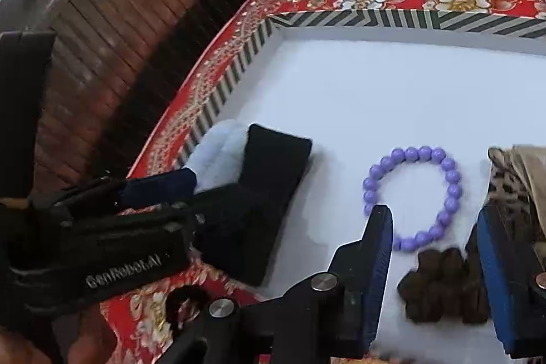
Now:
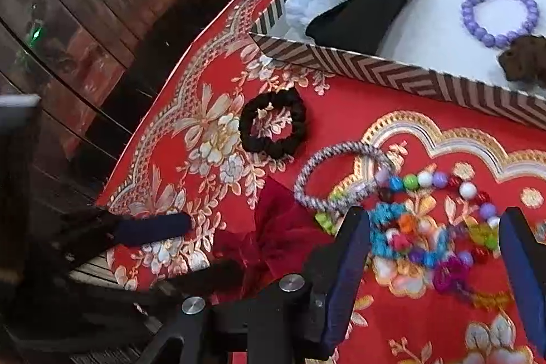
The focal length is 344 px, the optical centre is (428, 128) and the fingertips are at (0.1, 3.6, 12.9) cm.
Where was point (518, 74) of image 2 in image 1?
[422, 319]
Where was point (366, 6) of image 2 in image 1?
[255, 193]
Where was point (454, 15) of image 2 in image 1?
[356, 196]
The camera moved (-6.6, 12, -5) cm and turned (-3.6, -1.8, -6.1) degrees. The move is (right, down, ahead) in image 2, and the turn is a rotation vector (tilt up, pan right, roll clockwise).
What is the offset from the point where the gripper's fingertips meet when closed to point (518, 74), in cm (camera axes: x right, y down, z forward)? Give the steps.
In image 1: (422, 319)
Lens distortion: too large to triangulate
Depth: about 21.2 cm
Right of the camera: about 5.8 cm
Down from the camera: about -3.4 cm
From the fingertips = (right, down, depth) - fingertips = (5.8, -3.4, 21.2) - (0.1, 3.6, 12.9) = (5.7, -7.0, 8.3) cm
Would closing now pinch that exact spot? no
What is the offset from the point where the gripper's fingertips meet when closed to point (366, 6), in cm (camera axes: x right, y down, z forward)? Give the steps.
In image 1: (255, 193)
Lens distortion: too large to triangulate
Depth: about 24.4 cm
Right of the camera: about -4.6 cm
Down from the camera: about -9.2 cm
From the fingertips = (right, down, depth) - fingertips = (-4.6, -9.2, 24.4) - (0.1, 3.6, 12.9) = (-4.7, -12.8, 11.5) cm
Would closing now pinch that exact spot? no
